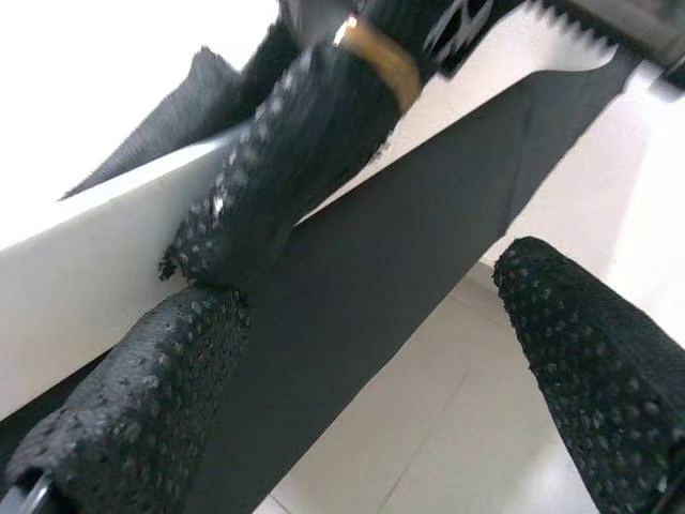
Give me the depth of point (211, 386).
around 7.8 cm
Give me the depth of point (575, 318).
around 7.5 cm
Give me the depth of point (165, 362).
around 6.5 cm
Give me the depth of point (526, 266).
around 9.1 cm
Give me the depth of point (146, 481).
around 6.0 cm
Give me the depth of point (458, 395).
around 78.9 cm
